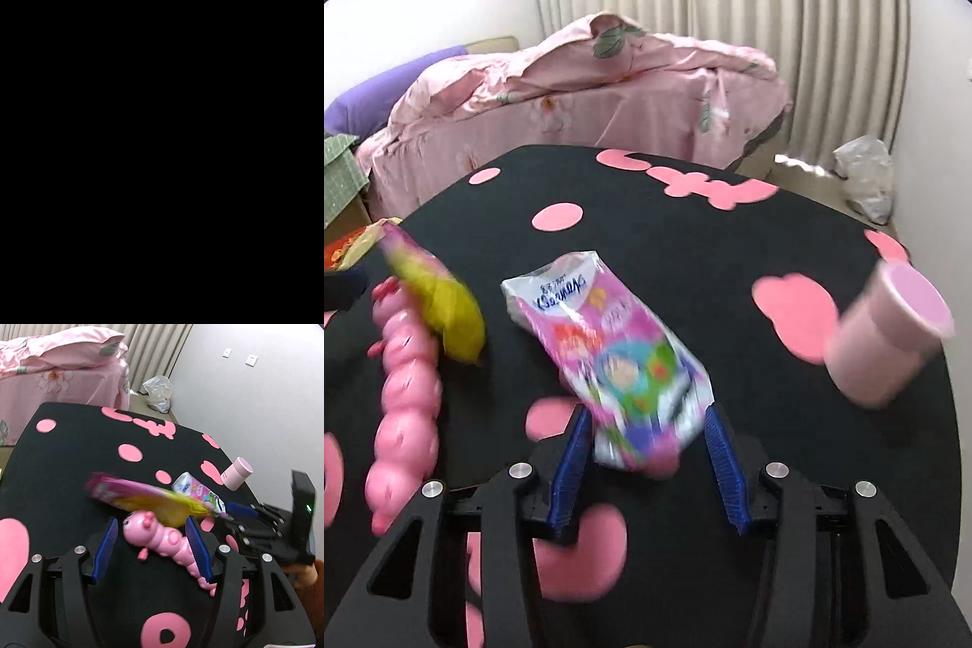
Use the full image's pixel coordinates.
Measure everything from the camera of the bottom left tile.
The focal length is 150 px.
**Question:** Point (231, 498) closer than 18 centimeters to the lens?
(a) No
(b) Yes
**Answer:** (a) No

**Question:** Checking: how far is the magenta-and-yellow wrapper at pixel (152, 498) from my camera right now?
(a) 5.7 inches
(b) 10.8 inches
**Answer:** (a) 5.7 inches

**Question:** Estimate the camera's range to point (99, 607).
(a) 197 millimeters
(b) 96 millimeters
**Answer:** (b) 96 millimeters

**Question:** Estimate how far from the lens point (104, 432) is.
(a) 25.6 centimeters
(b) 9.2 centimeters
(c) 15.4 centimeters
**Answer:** (a) 25.6 centimeters

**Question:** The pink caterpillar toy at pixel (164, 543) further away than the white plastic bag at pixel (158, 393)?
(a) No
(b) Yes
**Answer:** (a) No

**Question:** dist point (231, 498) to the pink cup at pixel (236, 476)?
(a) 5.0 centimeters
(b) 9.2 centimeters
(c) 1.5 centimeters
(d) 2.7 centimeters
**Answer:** (a) 5.0 centimeters

